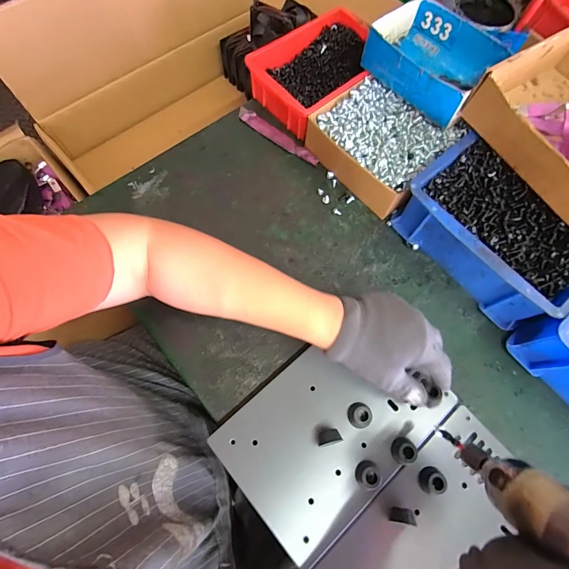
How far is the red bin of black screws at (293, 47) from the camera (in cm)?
49.6
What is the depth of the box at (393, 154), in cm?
44.6
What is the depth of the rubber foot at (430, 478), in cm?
32.4
